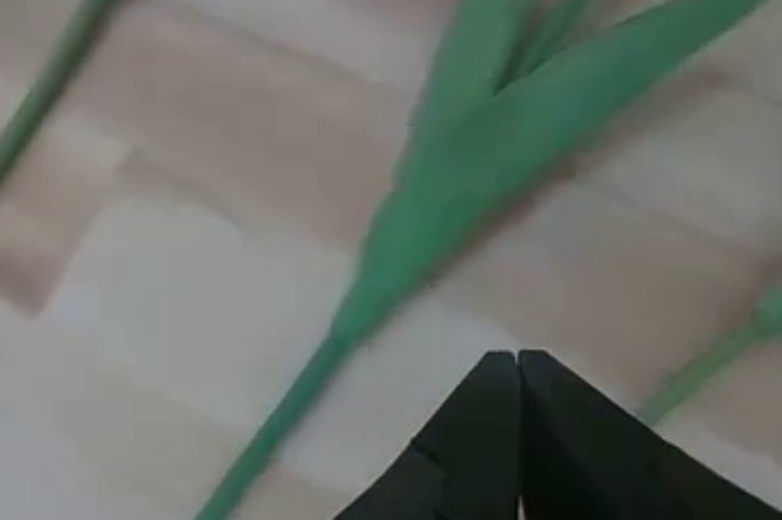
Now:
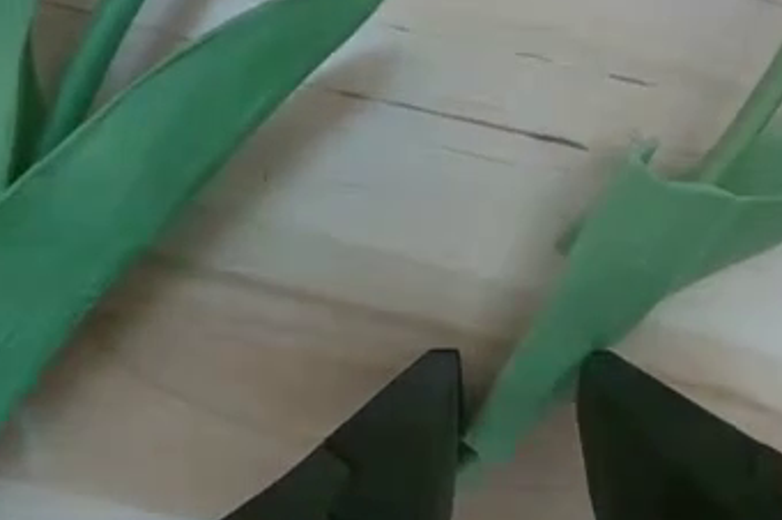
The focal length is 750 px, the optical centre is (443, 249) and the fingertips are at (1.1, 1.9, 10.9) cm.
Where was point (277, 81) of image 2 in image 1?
[674, 53]
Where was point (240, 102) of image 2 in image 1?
[649, 61]
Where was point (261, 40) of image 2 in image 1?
[671, 21]
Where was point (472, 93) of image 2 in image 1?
out of view
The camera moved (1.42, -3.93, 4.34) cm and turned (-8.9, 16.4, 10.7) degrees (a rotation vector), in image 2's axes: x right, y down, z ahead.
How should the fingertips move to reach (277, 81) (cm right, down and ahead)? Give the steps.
Match in image 1: (674, 53)
Lens distortion: small
Corrected for the turn = (674, 53) rotated by (8.9, -16.4, -10.7) degrees = (408, -88)
Parallax in y = -88 - 81 = -169 px
Pixels from centre = -88 - 249 = -337 px
Depth = (focal length * move down - pixels from centre * move ahead) / parallax = (750 * (-3.93) - (-337) * 4.34) / (-169) = (-2947.5 - (-1462.58)) / (-169) = -1484.92 / (-169) = 8.8 cm
Right of the camera = (x - centre x) * depth / focal length = (277 - 443) * 8.8 / 750 = -1.9 cm
Down from the camera = (y - centre y) * depth / focal length = (81 - 249) * 8.8 / 750 = -2.0 cm
From the fingertips = (right, down, depth) - fingertips = (-1.9, -2.0, 8.8) - (1.1, 1.9, 10.9) = (-3.0, -3.9, -2.1) cm
Would the fingertips close on that exact spot? no
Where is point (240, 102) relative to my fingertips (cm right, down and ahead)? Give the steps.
Match in image 1: (649, 61)
Lens distortion: small
Corrected for the turn = (649, 61) rotated by (8.9, -16.4, -10.7) degrees = (385, -77)
Parallax in y = -77 - 102 = -179 px
Pixels from centre = -77 - 249 = -326 px
Depth = (focal length * move down - pixels from centre * move ahead) / parallax = (750 * (-3.93) - (-326) * 4.34) / (-179) = (-2947.5 - (-1414.84)) / (-179) = -1532.66 / (-179) = 8.6 cm
Right of the camera = (x - centre x) * depth / focal length = (240 - 443) * 8.6 / 750 = -2.3 cm
Down from the camera = (y - centre y) * depth / focal length = (102 - 249) * 8.6 / 750 = -1.7 cm
From the fingertips = (right, down, depth) - fingertips = (-2.3, -1.7, 8.6) - (1.1, 1.9, 10.9) = (-3.4, -3.6, -2.3) cm
Would the fingertips close on that exact spot? no
